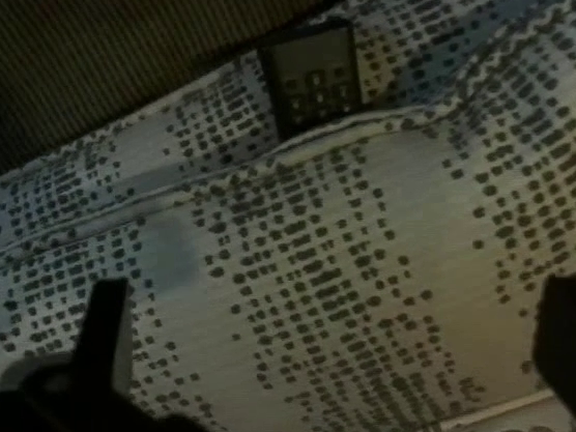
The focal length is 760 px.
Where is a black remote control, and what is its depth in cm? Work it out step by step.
Position in the image: (308, 59)
Opposite edges: (268, 89), (356, 68)
Apparent size = √((356 − 268)² + (89 − 68)²) = 90 px
Actual size ≈ 4.8 cm
Distance = focal length × actual size / apparent size = 760 × 4.8 / 90 = 40.5 cm
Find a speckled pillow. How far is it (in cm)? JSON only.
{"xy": [427, 16], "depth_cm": 40.7}
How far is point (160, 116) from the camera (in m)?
0.46
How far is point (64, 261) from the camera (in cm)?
39.1
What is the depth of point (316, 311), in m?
0.36
